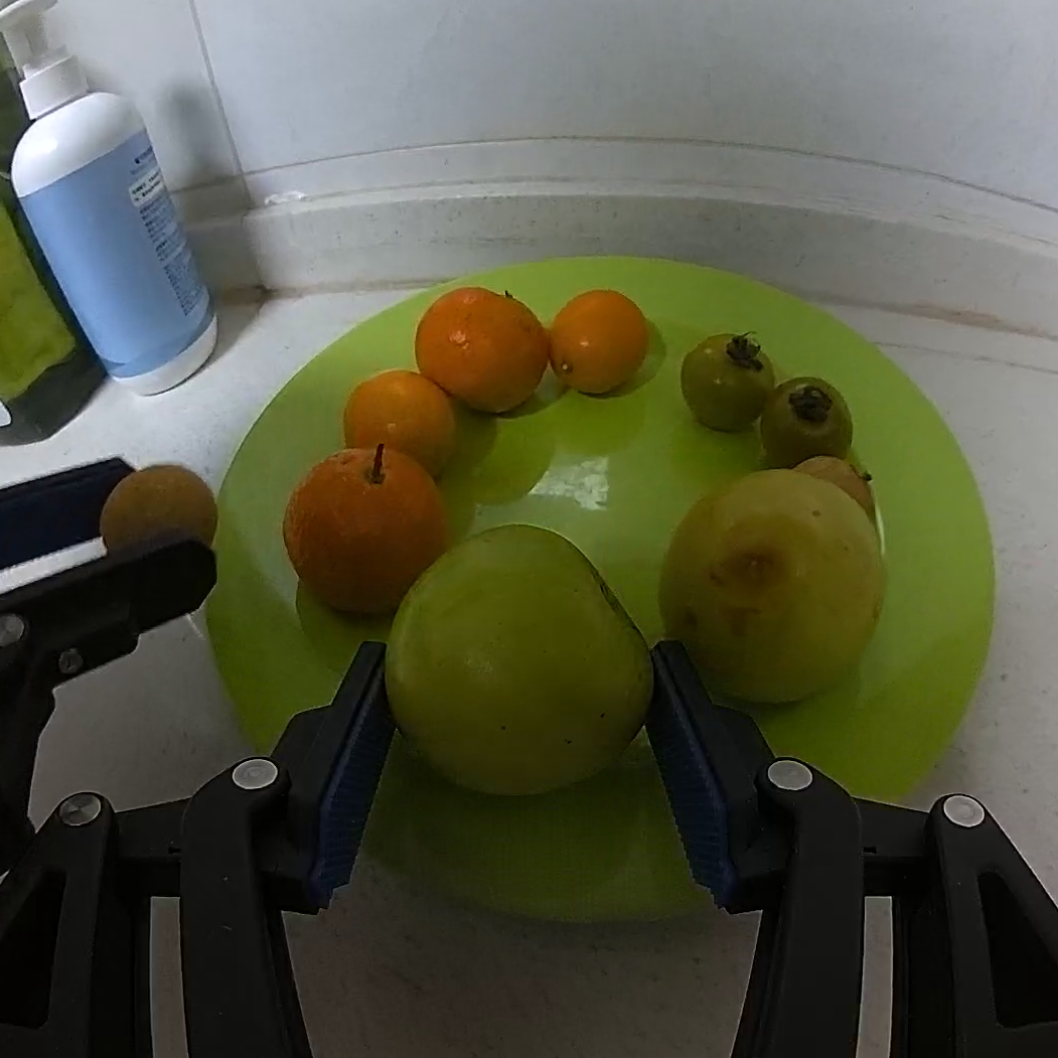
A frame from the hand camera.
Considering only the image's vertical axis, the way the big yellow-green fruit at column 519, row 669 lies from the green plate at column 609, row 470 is down.
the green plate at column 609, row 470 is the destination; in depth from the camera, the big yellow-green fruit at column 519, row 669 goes farther
